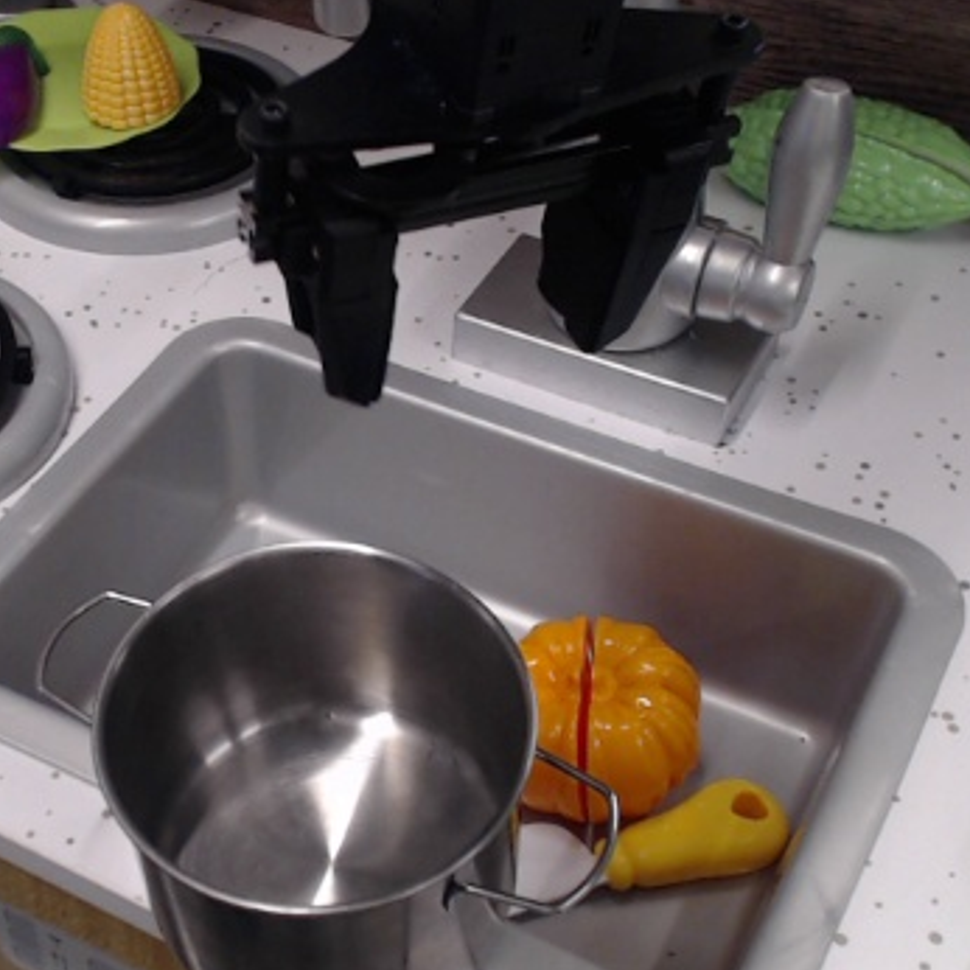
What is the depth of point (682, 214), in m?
0.332
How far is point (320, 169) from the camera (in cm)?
30.8
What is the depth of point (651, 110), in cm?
32.2
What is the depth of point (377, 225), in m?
0.310
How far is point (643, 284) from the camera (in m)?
0.347
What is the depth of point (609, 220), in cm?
34.4
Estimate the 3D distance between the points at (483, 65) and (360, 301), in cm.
5.1
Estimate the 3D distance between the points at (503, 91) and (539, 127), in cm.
1.1
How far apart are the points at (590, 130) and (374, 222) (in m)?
0.051
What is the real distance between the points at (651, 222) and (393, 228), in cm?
5.2
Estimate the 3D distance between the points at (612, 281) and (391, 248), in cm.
6.0
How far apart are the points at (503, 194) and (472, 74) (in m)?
0.038
